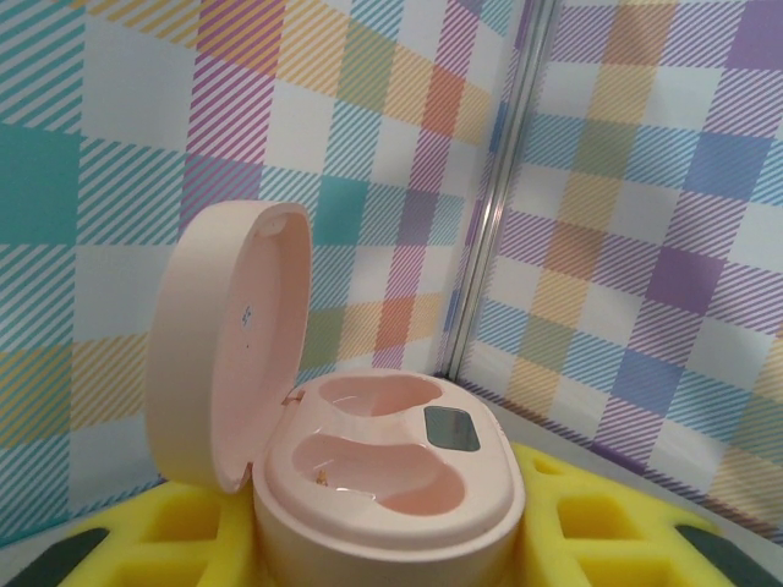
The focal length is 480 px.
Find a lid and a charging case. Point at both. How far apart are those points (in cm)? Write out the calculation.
Lid: at (215, 361), depth ≈ 5.6 cm
Charging case: at (382, 471), depth ≈ 7.2 cm
Difference in the image plane ≈ 2.7 cm
Depth difference = 7.2 - 5.6 = 1.6 cm
Distance = √(difference in the image plane² + depth difference²) = √(2.7² + 1.6²) = 3.1 cm
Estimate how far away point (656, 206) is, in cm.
75.8
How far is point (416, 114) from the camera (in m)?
0.678
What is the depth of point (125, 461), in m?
0.488
